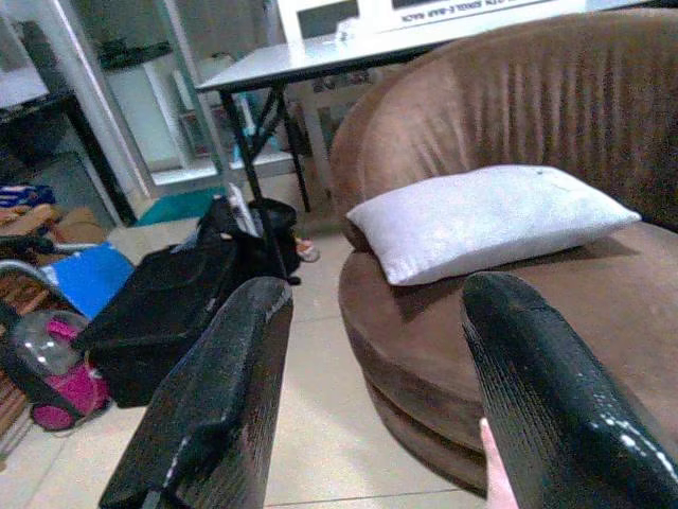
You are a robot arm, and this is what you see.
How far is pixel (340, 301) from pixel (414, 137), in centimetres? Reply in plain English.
The actual distance between pixel (340, 301) and pixel (414, 137) is close to 37.4 centimetres.
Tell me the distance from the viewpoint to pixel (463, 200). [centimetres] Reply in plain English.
Looking through the camera, pixel (463, 200) is about 72.3 centimetres away.
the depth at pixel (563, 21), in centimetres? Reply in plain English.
Pixel (563, 21) has a depth from the camera of 90.0 centimetres.
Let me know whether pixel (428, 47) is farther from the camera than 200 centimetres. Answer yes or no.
No
